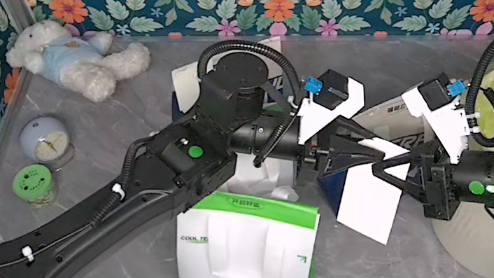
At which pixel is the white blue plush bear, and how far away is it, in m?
(80, 63), 1.068 m
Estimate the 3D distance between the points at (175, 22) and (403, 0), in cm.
53.5
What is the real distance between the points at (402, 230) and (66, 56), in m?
0.752
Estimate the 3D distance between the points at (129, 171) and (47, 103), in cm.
68.3
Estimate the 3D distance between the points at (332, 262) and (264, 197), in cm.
29.0
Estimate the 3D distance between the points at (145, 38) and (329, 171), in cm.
77.2
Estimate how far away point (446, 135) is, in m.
0.548
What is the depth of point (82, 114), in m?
1.094
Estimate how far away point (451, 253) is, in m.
0.897
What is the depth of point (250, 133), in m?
0.588
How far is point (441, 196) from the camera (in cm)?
53.2
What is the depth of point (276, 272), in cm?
72.4
